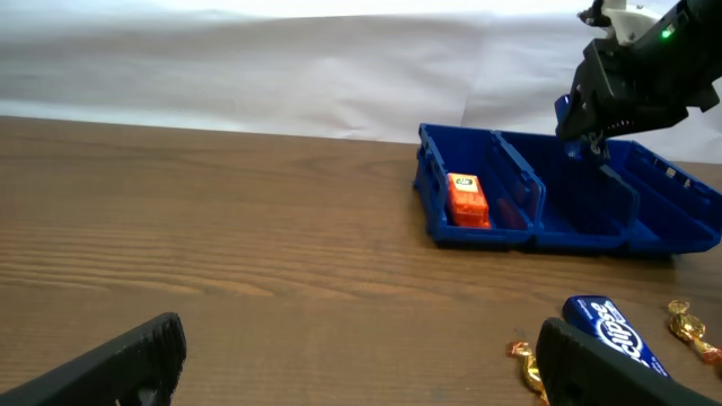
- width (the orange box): 4.0cm
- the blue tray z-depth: 36.9cm
